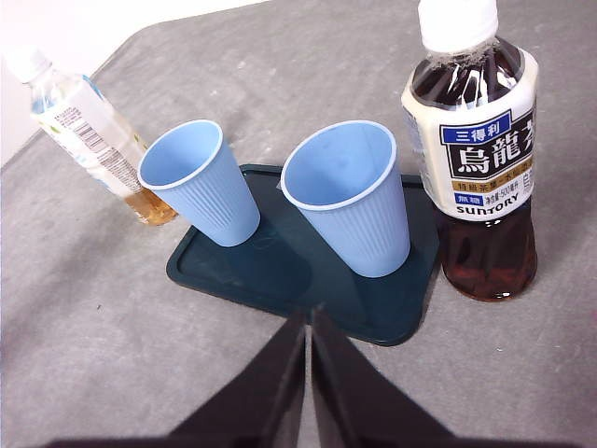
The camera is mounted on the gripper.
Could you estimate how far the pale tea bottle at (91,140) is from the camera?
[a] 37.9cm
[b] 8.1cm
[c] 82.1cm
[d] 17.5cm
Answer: [a] 37.9cm
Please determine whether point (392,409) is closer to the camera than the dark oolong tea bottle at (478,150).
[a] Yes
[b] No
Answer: [a] Yes
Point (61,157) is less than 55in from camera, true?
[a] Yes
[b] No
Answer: [a] Yes
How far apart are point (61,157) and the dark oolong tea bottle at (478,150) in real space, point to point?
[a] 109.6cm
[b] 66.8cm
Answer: [b] 66.8cm
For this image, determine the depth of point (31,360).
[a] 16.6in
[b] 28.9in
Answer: [a] 16.6in
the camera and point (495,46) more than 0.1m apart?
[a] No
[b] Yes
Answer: [b] Yes
